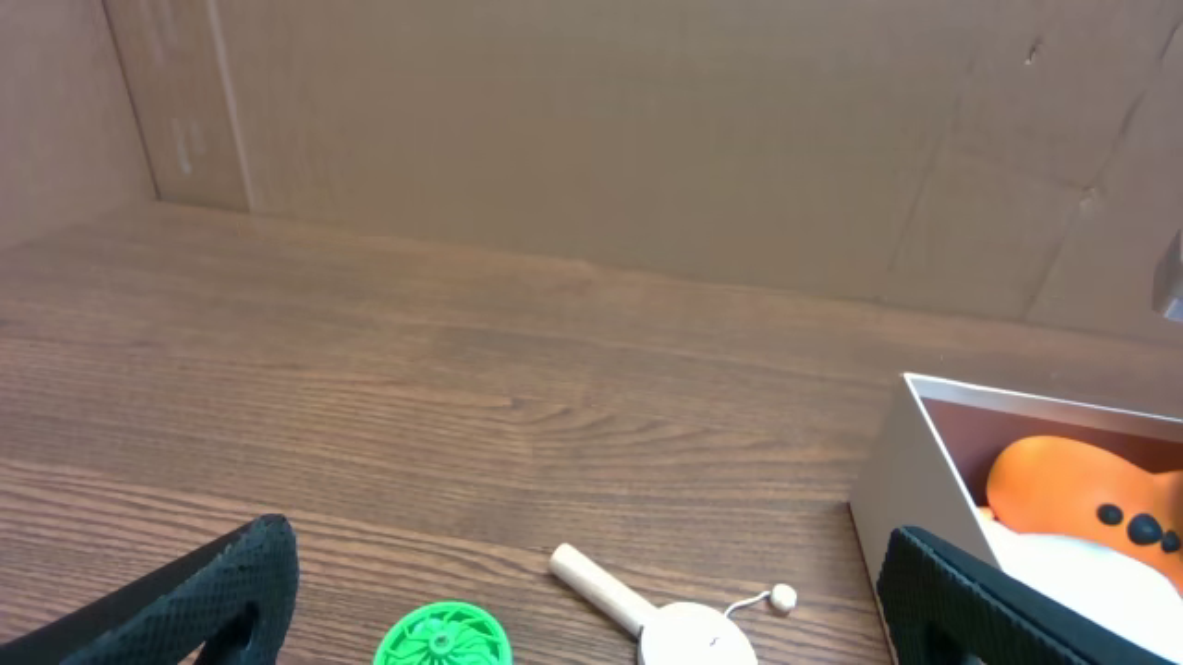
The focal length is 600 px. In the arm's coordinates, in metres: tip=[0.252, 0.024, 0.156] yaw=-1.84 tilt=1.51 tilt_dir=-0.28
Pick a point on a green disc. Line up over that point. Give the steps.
Green disc: pixel (450, 634)
Going straight down, the gripper lands: below the image
Offset right in the image ≈ -0.038 m
Offset up in the image ≈ 0.079 m
Image right, in the arm's axes = (cos(yaw), sin(yaw)) = (cos(-1.84), sin(-1.84)) = (-0.266, -0.964)
Image up, in the arm's axes = (-sin(yaw), cos(yaw)) = (0.964, -0.266)
Move = offset right · image right + offset up · image up = -0.038 · (-0.266, -0.964) + 0.079 · (0.964, -0.266) = (0.086, 0.016) m
Goal = tip + move = (0.252, 0.024) + (0.086, 0.016) = (0.338, 0.040) m
Length of the move = √(0.086² + 0.016²) = 0.087 m
Lined up before moving (within 0.02 m)? 0.087 ≥ 0.02, so no
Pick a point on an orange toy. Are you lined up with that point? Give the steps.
Orange toy: pixel (1065, 488)
Going straight down, the gripper lands: below the image
Offset right in the image ≈ 0.241 m
Offset up in the image ≈ 0.145 m
Image right, in the arm's axes = (cos(yaw), sin(yaw)) = (cos(-1.84), sin(-1.84)) = (-0.266, -0.964)
Image up, in the arm's axes = (-sin(yaw), cos(yaw)) = (0.964, -0.266)
Move = offset right · image right + offset up · image up = 0.241 · (-0.266, -0.964) + 0.145 · (0.964, -0.266) = (0.076, -0.271) m
Goal = tip + move = (0.252, 0.024) + (0.076, -0.271) = (0.328, -0.247) m
Length of the move = √(0.076² + (-0.271)²) = 0.281 m
Lined up (within 0.02 m)? 0.281 ≥ 0.02, so no
